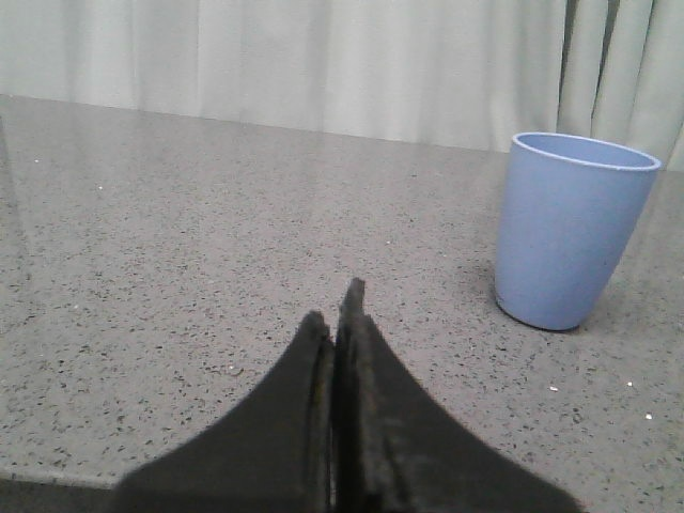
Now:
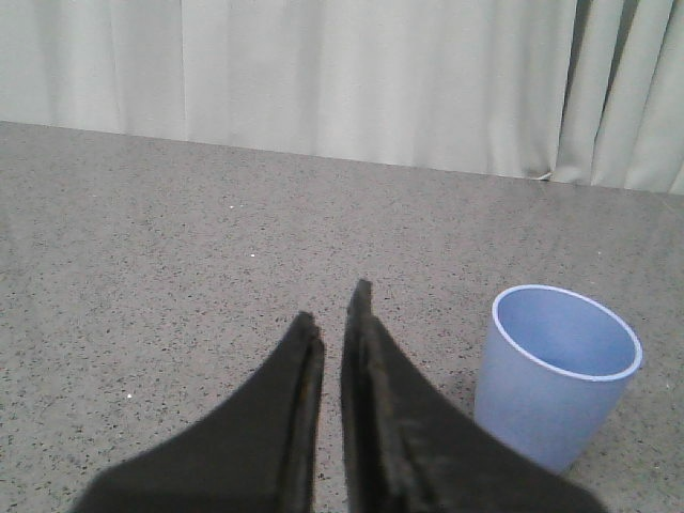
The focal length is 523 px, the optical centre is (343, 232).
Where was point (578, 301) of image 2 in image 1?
[595, 147]
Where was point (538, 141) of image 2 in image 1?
[537, 117]
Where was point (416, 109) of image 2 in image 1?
[420, 85]
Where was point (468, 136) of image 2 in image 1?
[470, 112]
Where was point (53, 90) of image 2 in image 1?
[72, 66]
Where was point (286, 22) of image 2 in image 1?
out of view
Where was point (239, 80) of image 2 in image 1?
[252, 55]
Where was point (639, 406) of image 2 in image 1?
[658, 290]
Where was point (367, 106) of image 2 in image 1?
[373, 83]
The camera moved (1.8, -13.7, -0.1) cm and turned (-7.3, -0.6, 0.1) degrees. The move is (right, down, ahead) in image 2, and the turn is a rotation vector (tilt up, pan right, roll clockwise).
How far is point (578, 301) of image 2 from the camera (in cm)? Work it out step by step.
In image 1: (595, 147)
Lens distortion: small
Corrected for the turn = (595, 147) rotated by (7.3, 0.6, -0.1) degrees = (609, 76)
Shift in y = 76 - 301 = -225 px
Pixels from centre = 76 - 232 = -156 px
Depth = (focal length * move down - pixels from centre * move ahead) / shift = (523 * (-13.7) - (-156) * (-0.1)) / (-225) = (-7165.1 - 15.6) / (-225) = -7180.7 / (-225) = 31.9 cm
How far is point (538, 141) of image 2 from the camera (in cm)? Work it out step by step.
In image 1: (537, 117)
Lens distortion: small
Corrected for the turn = (537, 117) rotated by (7.3, 0.6, -0.1) degrees = (550, 44)
Shift in y = 44 - 141 = -97 px
Pixels from centre = 44 - 232 = -188 px
Depth = (focal length * move down - pixels from centre * move ahead) / shift = (523 * (-13.7) - (-188) * (-0.1)) / (-97) = (-7165.1 - 18.8) / (-97) = -7183.9 / (-97) = 74.1 cm
